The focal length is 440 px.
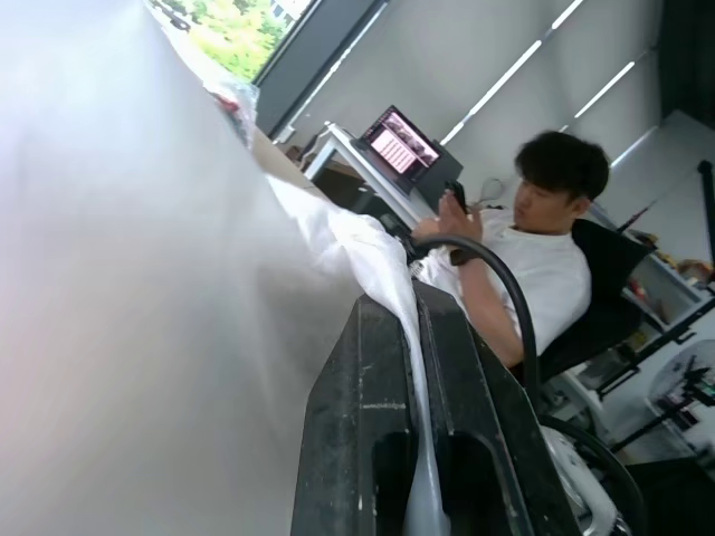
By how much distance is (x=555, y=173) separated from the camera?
95.9 centimetres

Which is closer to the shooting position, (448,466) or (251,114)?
(448,466)

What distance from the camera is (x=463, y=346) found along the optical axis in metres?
0.070

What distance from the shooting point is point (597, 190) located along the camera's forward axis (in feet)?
3.195

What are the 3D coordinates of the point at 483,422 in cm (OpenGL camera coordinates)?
(1.7, -2.1, -5.9)

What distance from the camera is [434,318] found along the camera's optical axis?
0.245ft

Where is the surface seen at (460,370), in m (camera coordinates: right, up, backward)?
(0.015, -0.015, -0.066)

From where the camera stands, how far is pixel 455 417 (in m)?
0.060

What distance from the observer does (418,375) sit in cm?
6.7

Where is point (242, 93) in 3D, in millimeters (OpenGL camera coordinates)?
(-161, 249, -615)

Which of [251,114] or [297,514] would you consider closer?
[297,514]

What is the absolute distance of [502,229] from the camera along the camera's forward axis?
1109mm

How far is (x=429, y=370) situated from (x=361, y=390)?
0.43 inches

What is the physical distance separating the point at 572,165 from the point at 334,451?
1.044 meters

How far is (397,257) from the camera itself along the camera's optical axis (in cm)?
8.7

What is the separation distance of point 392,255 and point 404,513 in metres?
0.045

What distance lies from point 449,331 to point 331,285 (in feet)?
0.106

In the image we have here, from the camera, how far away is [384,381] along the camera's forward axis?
0.209 ft
